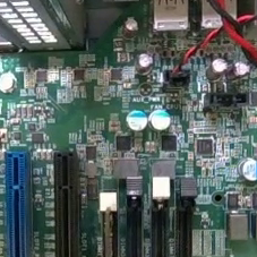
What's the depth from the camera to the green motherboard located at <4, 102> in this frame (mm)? The depth is 190 mm.
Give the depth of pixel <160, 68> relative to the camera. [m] Looks like 0.190 m.
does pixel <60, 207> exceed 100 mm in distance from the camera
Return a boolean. True
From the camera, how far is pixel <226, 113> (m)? The camera is 0.190 m from pixel <226, 113>.
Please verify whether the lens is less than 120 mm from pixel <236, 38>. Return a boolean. True
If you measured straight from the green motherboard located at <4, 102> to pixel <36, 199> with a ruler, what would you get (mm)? ~45 mm
